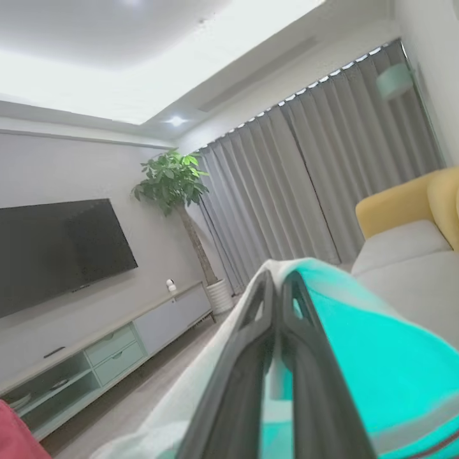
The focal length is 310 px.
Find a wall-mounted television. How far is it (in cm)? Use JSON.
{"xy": [46, 252], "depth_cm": 229.0}
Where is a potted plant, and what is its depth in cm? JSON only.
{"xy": [169, 182], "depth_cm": 347.9}
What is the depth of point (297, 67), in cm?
350.8
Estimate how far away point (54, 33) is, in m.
2.062
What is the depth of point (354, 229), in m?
3.782
